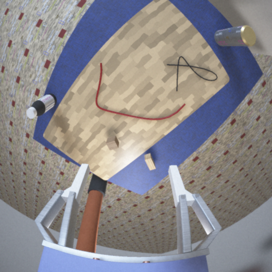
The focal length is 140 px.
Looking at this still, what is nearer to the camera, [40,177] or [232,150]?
[232,150]

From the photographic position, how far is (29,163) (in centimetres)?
140.2

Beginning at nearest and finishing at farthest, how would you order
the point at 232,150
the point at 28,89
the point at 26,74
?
the point at 26,74, the point at 28,89, the point at 232,150

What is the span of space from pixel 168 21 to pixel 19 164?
2.213m

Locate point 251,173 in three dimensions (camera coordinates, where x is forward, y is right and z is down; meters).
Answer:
(1.544, 1.773, 0.586)

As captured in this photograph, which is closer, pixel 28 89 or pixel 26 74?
pixel 26 74

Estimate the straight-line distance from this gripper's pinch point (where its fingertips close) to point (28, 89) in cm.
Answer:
130.0

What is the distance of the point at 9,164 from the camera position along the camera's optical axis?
144.9 centimetres

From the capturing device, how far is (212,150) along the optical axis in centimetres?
127.3

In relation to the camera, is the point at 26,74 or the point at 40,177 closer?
the point at 26,74

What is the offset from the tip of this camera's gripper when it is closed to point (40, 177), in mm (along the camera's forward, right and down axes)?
(1377, -1314, 537)

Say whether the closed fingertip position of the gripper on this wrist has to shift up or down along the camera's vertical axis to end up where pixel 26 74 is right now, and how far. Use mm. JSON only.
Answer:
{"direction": "up", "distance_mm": 571}

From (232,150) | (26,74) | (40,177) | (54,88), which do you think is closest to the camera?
(54,88)

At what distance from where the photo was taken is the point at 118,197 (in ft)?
5.508

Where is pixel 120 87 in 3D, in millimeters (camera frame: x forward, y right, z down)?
(385, -45, -143)

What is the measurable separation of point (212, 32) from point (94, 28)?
0.344 meters

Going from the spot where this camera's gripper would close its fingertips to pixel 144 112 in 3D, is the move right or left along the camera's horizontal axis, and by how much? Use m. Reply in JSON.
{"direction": "right", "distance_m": 0.035}

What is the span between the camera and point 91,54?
0.330 meters

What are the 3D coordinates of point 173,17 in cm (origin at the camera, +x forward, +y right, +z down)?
(27.2, 10.4, -32.5)

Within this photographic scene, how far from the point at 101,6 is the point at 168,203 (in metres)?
2.086

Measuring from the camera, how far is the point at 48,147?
50.3 cm

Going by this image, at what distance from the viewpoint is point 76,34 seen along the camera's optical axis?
294 mm

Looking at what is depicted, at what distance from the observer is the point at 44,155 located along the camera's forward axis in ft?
4.327

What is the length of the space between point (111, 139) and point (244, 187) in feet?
8.110

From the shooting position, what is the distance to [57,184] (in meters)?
1.585

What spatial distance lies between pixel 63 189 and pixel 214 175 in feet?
6.603

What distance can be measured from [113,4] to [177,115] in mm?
396
